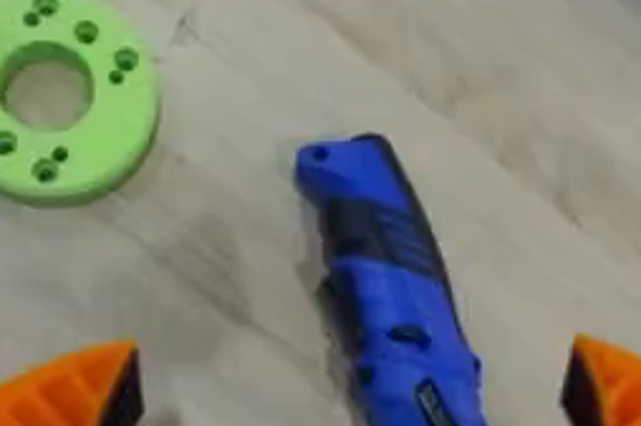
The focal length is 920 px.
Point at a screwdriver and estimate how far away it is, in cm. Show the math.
Pixel: (405, 384)
Endpoints: (359, 413), (481, 382)
Apparent size = sqrt((481 - 359)^2 + (413 - 382)^2) = 126 px
Actual size ≈ 5.0 cm
Depth = focal length * actual size / apparent size = 920 * 5.0 / 126 = 36.5 cm
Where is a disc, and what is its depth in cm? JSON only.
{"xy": [44, 94], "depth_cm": 38.9}
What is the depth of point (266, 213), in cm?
41.4
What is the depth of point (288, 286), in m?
0.413
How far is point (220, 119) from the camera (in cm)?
41.2
